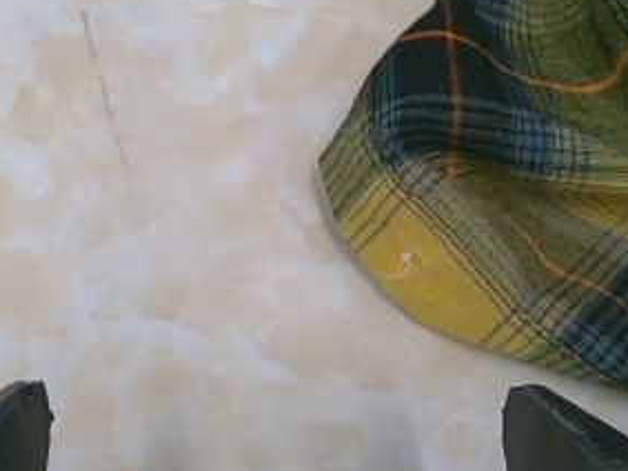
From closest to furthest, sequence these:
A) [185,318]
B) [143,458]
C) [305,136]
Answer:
[143,458], [185,318], [305,136]

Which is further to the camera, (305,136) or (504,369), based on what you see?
(305,136)

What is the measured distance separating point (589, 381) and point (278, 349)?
0.252 feet

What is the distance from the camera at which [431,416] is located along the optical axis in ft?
0.68

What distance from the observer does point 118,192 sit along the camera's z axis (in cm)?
24.2

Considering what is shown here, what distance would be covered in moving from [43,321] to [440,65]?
0.390ft

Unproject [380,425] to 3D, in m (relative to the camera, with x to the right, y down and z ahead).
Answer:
(0.016, 0.046, 0.207)

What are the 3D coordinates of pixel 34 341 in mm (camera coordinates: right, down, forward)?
(-70, 27, 216)

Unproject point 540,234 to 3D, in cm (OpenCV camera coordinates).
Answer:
(5.6, 0.0, 21.5)

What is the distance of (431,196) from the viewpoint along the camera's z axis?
0.696 feet

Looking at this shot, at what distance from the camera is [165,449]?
0.20 metres

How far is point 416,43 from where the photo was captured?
0.23 meters

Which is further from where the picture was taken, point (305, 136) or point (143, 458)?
point (305, 136)

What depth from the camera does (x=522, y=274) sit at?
207mm

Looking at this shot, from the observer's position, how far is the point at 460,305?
8.35 inches

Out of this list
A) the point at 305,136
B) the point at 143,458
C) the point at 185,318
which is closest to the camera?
the point at 143,458

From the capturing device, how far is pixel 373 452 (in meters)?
0.20

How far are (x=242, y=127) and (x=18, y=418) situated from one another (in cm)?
13.6

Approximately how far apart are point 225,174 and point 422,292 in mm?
67

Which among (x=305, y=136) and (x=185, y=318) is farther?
(x=305, y=136)

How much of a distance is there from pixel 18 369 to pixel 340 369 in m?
0.08

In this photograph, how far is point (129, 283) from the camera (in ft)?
0.74
